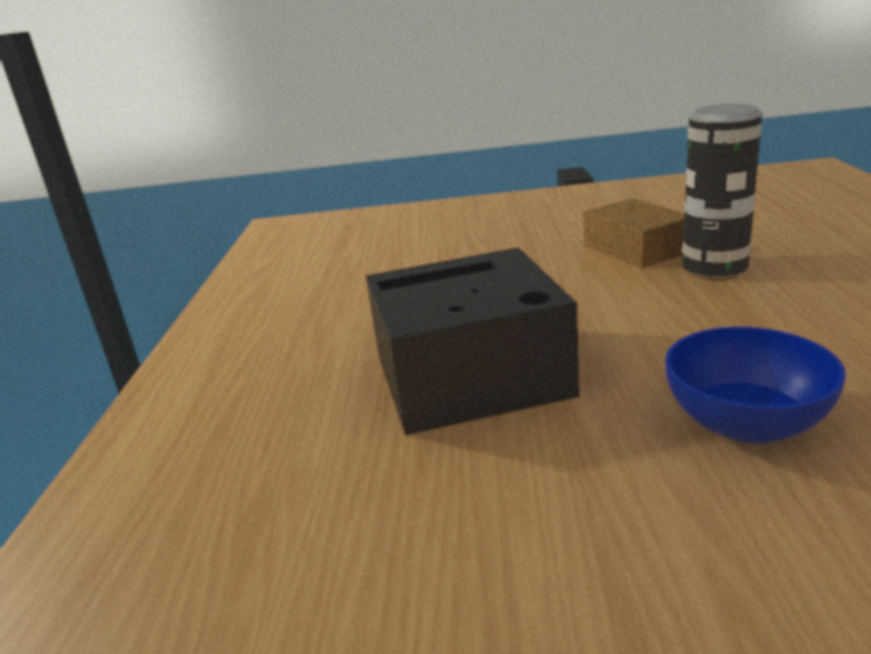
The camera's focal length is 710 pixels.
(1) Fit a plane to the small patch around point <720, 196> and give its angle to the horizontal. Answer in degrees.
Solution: 90
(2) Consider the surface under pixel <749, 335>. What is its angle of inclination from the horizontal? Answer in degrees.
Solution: 82
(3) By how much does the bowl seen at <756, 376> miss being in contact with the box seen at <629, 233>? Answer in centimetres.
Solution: 19.6
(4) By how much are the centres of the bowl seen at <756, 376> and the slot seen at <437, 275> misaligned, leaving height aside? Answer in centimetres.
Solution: 20.3
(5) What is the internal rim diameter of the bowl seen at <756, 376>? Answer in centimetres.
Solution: 8.6
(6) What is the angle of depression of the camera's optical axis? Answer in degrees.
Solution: 26
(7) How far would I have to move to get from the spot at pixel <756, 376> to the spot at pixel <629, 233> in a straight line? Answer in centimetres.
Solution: 23.0
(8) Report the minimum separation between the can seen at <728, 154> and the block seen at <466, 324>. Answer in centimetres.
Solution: 16.1
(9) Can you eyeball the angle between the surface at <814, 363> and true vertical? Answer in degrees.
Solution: 14
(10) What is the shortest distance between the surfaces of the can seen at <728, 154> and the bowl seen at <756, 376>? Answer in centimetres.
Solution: 15.9
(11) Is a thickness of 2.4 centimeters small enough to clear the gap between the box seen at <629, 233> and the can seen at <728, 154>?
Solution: no
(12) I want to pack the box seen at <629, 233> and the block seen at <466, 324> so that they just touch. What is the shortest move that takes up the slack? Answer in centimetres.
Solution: 14.8
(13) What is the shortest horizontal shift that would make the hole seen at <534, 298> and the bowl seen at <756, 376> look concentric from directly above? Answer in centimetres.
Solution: 12.4
